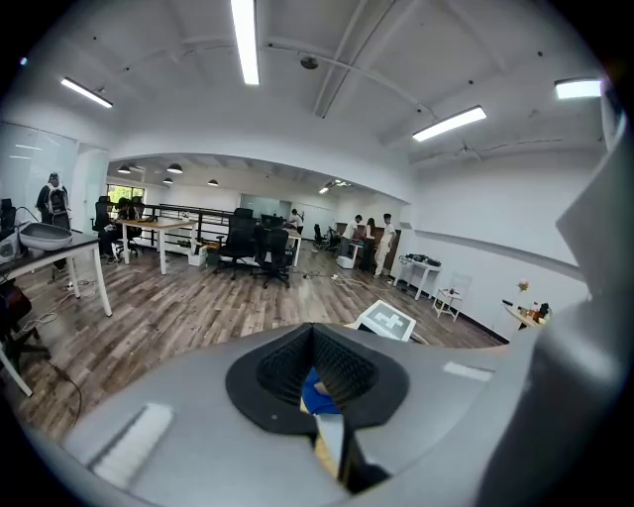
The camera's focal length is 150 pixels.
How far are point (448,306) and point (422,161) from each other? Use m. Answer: 3.367
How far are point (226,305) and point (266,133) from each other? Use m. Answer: 3.035
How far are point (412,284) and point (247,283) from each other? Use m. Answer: 3.777
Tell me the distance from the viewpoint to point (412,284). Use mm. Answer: 3363
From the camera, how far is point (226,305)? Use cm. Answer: 154.1
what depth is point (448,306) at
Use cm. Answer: 243.1
